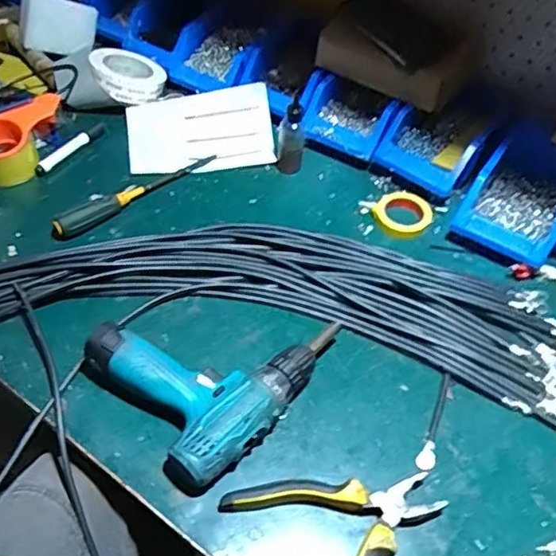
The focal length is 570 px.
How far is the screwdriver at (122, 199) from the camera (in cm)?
78.5
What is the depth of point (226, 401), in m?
0.590
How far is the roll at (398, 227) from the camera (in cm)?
76.0
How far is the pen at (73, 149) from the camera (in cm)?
85.3
